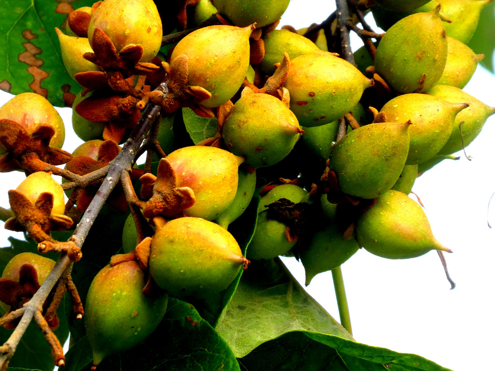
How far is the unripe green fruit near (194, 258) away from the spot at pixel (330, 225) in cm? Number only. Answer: 9
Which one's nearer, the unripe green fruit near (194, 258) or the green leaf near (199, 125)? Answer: unripe green fruit
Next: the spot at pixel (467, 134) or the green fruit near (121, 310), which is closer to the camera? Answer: green fruit near (121, 310)
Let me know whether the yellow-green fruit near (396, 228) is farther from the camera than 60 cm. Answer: No.
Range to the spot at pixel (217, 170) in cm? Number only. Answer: 29
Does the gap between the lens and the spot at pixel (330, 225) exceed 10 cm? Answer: Yes.
